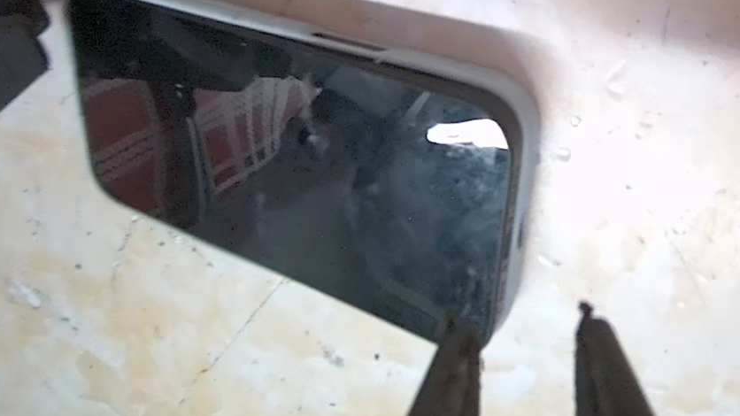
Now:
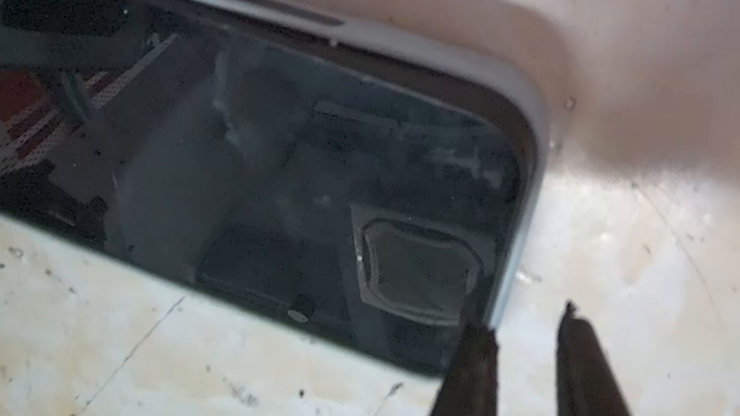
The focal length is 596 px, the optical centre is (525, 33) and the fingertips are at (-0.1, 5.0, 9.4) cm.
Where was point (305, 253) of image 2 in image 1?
[368, 243]
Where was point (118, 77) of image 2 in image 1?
[238, 104]
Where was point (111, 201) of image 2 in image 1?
[232, 198]
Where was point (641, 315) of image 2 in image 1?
[640, 297]
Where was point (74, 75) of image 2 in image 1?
[210, 102]
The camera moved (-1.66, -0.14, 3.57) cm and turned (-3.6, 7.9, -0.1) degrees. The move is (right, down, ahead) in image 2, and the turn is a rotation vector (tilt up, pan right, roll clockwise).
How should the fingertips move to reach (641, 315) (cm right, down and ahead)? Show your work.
In image 1: (640, 297)
Lens distortion: small
Corrected for the turn = (640, 297) rotated by (3.6, -7.9, 0.1) degrees = (554, 250)
Shift in x = 554 - 641 = -87 px
Pixels from centre = 554 - 525 = 29 px
Depth = (focal length · move right - pixels from centre · move ahead) / shift = (596 · (-1.66) - 29 · 3.57) / (-87) = (-989.36 - 103.53) / (-87) = -1092.89 / (-87) = 12.6 cm
Right of the camera ≈ 2.4 cm
Down from the camera ≈ 5.5 cm
From the fingertips = (right, down, depth) - fingertips = (2.4, 5.5, 12.6) - (-0.1, 5.0, 9.4) = (2.5, 0.5, 3.2) cm
Would closing now pinch that exact spot? no
